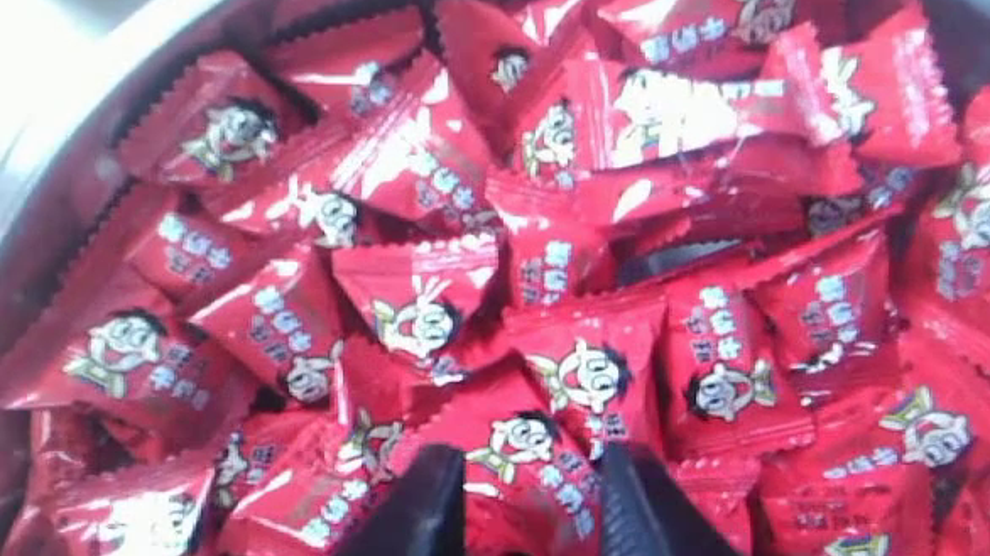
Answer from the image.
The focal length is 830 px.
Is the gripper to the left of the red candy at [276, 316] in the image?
no
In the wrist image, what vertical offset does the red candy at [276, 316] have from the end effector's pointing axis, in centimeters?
1.2 up
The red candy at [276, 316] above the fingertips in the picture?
yes
